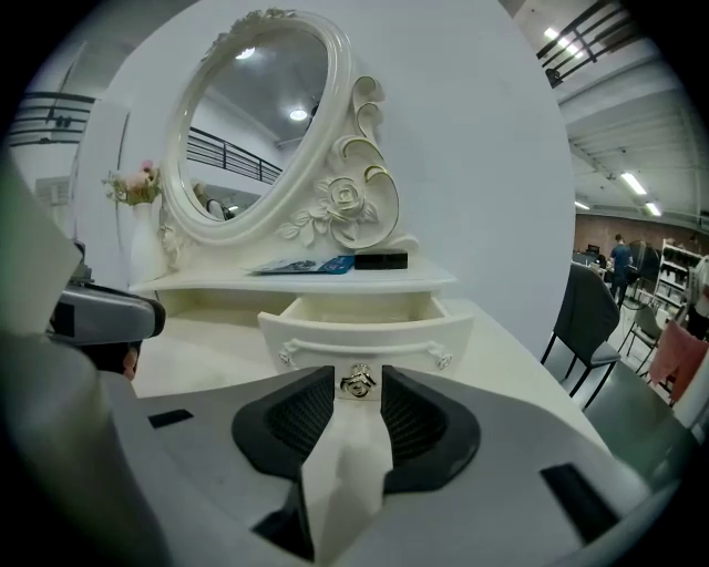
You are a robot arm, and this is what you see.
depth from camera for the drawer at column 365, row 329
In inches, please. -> 4.2
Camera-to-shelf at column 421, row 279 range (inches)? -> 6.1
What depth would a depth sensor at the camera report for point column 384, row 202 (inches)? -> 9.6
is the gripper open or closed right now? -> it's open
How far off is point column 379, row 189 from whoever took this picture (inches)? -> 9.4
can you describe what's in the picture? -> a gripper with black fingertips is in front of an ornate white piece of furniture with an oval mirror, with chairs and a person in the background.
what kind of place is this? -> a large indoor workspace
